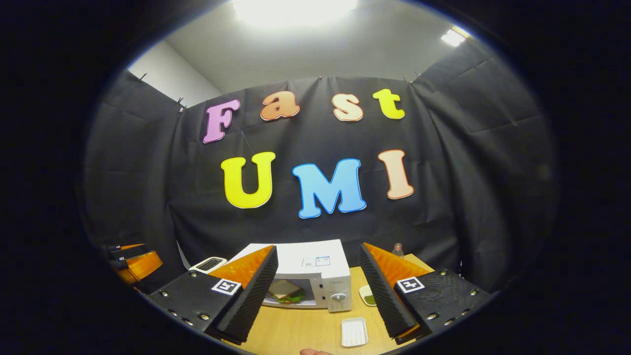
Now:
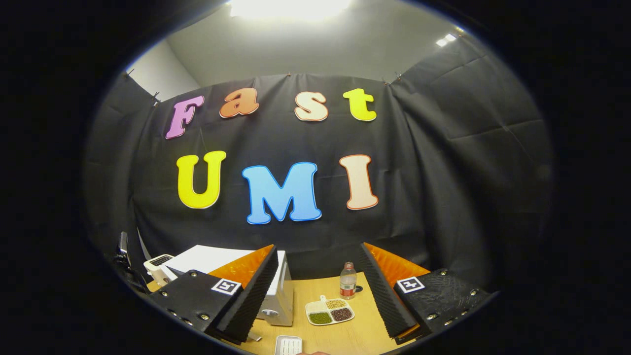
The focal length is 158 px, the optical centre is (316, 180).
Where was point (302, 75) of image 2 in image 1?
[332, 77]
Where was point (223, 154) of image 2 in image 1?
[272, 154]
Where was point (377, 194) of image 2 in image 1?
[412, 184]
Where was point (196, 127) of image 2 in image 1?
[236, 131]
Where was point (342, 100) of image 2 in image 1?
[373, 101]
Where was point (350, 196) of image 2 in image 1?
[389, 187]
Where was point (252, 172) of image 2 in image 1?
[302, 170]
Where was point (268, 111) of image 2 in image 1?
[309, 113]
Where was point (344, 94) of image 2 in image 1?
[374, 95]
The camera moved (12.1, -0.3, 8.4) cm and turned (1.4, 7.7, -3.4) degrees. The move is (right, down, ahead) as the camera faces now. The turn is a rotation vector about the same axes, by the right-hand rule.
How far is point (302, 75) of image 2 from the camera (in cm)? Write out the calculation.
Match in image 1: (332, 77)
Lens distortion: too large to triangulate
Depth: about 78.7 cm
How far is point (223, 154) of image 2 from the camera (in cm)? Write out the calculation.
Match in image 1: (272, 154)
Lens distortion: too large to triangulate
Depth: about 63.5 cm
